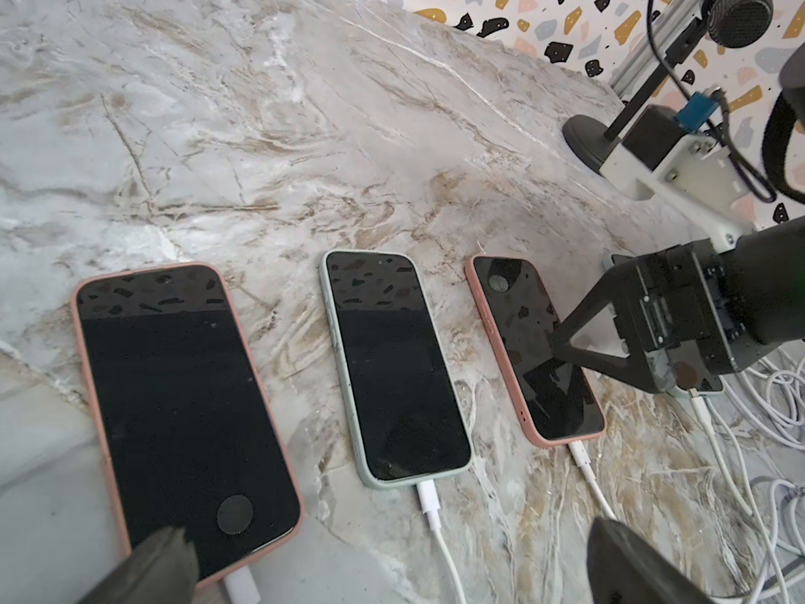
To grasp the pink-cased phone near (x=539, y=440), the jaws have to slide right.
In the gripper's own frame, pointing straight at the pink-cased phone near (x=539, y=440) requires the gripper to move down.
